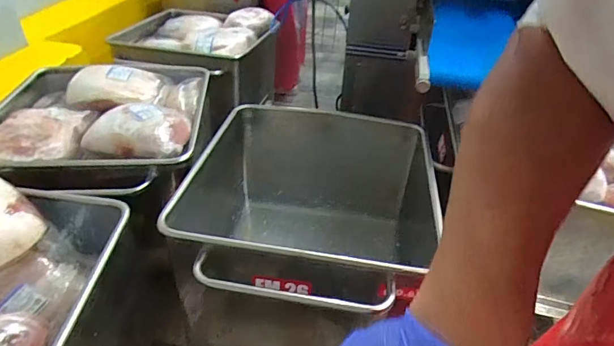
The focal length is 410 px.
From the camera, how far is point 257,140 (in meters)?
1.478

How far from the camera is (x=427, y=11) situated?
4.966 ft

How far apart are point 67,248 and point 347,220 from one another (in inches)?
34.63

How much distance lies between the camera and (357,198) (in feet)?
5.237

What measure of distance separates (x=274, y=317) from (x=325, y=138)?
0.620 m

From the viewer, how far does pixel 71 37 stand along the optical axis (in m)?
2.098

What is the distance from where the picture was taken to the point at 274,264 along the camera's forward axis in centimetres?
114.6

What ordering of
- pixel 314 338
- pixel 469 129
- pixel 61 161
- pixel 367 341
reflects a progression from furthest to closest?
pixel 314 338, pixel 61 161, pixel 469 129, pixel 367 341

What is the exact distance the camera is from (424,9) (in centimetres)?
153.1

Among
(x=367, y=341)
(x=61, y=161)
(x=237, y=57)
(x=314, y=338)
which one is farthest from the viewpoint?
(x=237, y=57)

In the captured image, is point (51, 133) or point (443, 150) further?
point (443, 150)

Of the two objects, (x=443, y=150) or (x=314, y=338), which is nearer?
(x=314, y=338)

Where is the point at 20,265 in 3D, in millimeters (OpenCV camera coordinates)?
(-626, 203, 901)

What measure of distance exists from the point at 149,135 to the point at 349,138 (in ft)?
2.193

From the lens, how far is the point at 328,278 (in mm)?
1173

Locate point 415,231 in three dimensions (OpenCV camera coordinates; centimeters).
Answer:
(38.1, 20.4, 144.5)

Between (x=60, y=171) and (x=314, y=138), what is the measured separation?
0.779m

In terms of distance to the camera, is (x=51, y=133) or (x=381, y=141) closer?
(x=51, y=133)

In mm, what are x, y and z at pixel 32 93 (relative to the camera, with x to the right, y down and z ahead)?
(-997, -289, 1496)

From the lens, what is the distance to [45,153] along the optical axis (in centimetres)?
116.3

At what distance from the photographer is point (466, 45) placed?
4.096 ft

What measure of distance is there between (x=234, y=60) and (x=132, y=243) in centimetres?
83.9

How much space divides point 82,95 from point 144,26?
33.81 inches
